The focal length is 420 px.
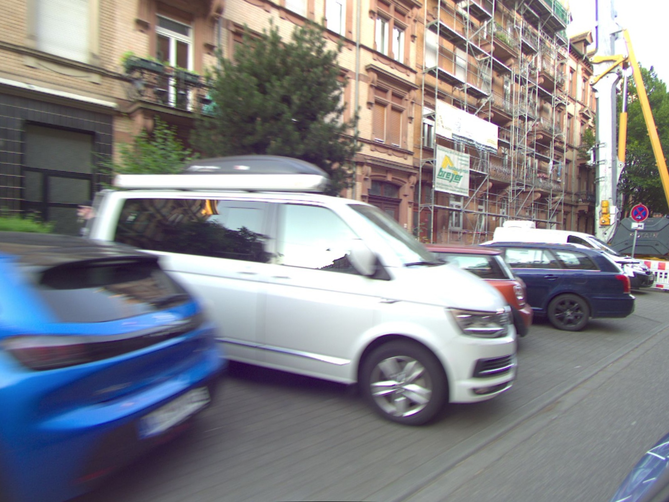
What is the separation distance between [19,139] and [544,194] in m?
29.5

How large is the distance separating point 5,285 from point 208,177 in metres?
2.43

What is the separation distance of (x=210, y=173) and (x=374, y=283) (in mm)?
2296

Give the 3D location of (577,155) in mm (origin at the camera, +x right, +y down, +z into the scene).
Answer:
(19392, -7358, 33526)

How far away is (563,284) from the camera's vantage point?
740 cm

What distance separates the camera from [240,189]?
4.39 m

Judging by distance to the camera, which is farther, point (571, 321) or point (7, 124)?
point (7, 124)

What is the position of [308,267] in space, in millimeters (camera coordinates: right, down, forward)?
(-241, 143, 3797)

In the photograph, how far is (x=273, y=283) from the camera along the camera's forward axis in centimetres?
390

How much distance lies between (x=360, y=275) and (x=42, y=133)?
9.83 meters

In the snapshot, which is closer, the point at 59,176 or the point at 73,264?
the point at 73,264

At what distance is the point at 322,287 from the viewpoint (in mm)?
3723

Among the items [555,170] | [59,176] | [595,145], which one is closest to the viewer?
[59,176]

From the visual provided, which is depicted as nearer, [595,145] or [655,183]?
[595,145]

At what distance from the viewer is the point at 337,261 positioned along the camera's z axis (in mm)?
3864

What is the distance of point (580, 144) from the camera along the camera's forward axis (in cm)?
3348

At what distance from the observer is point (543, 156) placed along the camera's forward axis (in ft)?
91.6

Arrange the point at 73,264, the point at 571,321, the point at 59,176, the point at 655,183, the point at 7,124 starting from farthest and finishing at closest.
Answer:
the point at 655,183
the point at 59,176
the point at 7,124
the point at 571,321
the point at 73,264

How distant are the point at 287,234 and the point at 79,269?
196 centimetres

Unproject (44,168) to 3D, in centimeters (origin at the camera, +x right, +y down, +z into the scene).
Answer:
(-695, -189, 980)

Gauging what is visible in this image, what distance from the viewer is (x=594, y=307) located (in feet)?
24.3

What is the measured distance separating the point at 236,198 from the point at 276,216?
1.68 ft

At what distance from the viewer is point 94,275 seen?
93.0 inches
